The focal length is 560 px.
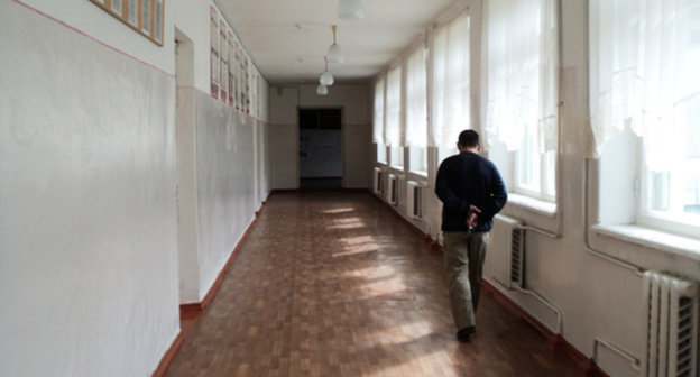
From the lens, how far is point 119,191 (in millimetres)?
2793

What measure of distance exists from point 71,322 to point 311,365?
1.96 m

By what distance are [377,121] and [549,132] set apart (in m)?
11.2

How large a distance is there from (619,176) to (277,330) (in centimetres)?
280

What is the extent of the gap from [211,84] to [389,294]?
2880 millimetres

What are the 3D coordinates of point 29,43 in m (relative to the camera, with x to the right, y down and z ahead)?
(-1.06, -0.48, 1.85)

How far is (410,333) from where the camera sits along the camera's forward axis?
14.6 feet

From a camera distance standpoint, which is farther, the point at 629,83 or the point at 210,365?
the point at 210,365

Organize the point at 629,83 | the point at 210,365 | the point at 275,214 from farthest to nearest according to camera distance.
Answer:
the point at 275,214 → the point at 210,365 → the point at 629,83

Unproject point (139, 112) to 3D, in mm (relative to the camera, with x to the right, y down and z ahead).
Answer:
(-1208, -435, 3199)

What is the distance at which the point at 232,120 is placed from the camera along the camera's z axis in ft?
25.2

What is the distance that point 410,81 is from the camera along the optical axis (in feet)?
33.5

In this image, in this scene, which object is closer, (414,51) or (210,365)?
(210,365)

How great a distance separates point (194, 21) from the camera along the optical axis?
16.6 feet

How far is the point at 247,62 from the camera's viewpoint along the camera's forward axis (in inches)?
406

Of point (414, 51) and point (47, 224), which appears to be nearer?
point (47, 224)

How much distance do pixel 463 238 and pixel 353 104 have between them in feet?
44.3

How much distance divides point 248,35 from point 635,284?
282 inches

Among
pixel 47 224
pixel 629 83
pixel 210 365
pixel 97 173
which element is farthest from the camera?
pixel 210 365

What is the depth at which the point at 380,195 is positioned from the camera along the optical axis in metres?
14.6

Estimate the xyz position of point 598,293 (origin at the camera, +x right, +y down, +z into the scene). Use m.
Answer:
(1.58, 0.67, 3.55)

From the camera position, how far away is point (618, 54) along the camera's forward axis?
3.18m

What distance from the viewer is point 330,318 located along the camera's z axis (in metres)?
4.88
